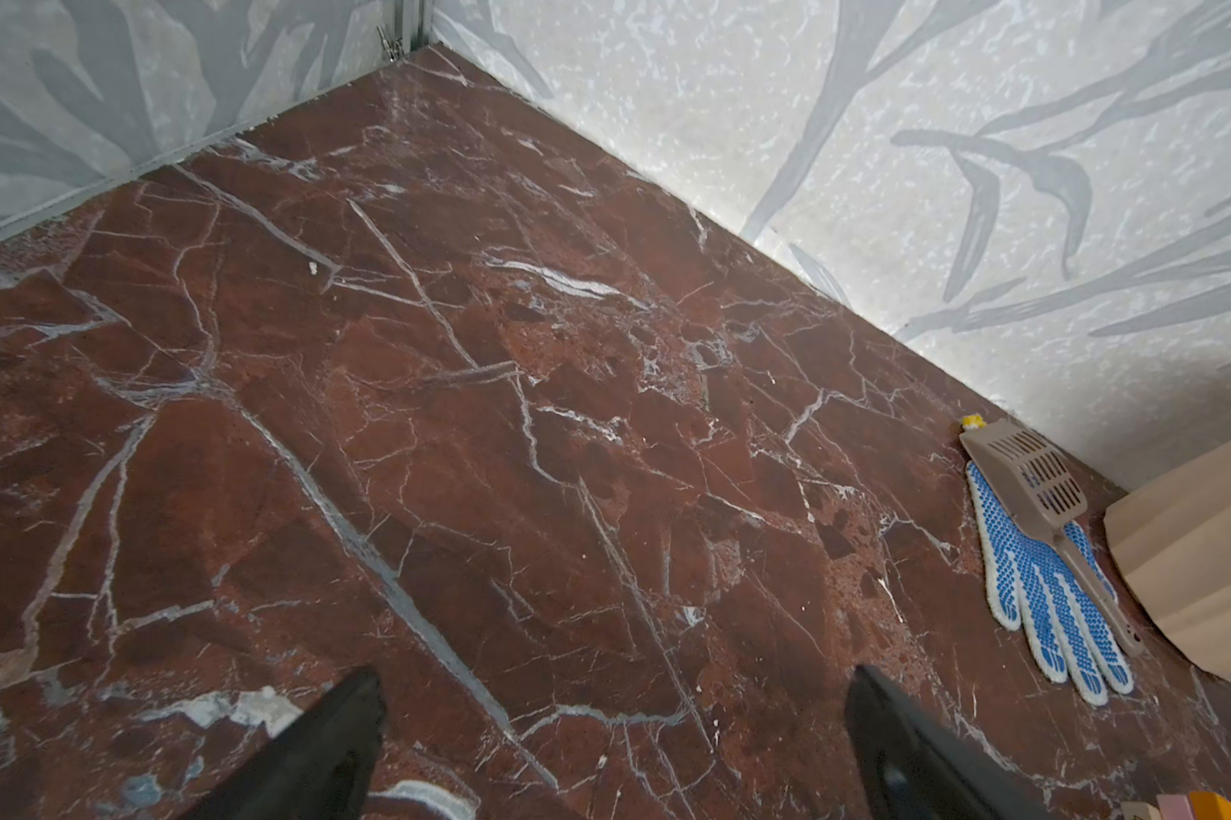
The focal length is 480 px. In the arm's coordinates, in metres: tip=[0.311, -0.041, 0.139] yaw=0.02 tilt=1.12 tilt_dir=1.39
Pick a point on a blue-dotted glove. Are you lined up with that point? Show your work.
Blue-dotted glove: at (1037, 594)
Where the gripper would land if lowered straight down: (483, 740)
Gap right in the image ≈ 0.407 m
Gap up in the image ≈ 0.094 m
Image right, in the arm's axes = (cos(yaw), sin(yaw)) = (cos(0.02), sin(0.02)) = (1.000, 0.020)
Image up, in the arm's axes = (-sin(yaw), cos(yaw)) = (-0.020, 1.000)
Move = gap right × image right + gap up × image up = 0.407 × (1.000, 0.020) + 0.094 × (-0.020, 1.000) = (0.405, 0.102) m
New position = tip + move = (0.311, -0.041) + (0.405, 0.102) = (0.716, 0.061) m
Distance to move = √(0.405² + 0.102²) = 0.418 m
Lined up (within 0.02 m)? 0.418 ≥ 0.02, so no
